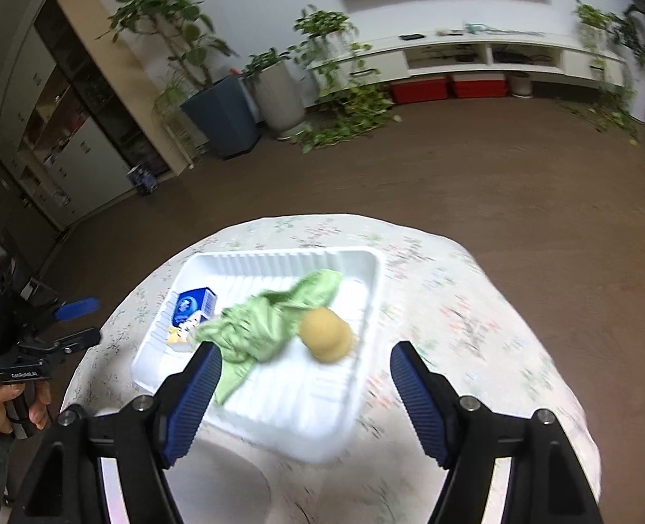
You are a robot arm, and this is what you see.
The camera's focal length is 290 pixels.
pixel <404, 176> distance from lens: 111.3 cm.
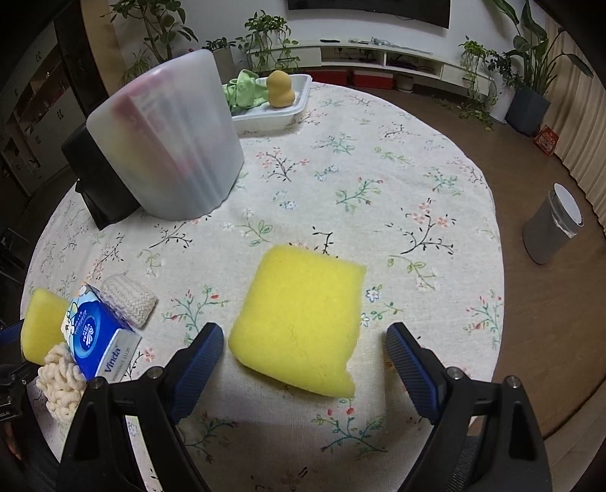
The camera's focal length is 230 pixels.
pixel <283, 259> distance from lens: 11.9 cm.
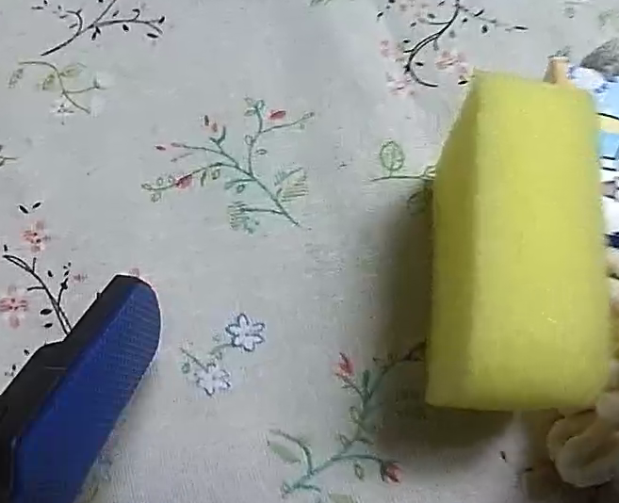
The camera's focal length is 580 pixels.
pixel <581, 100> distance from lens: 10.3 cm.
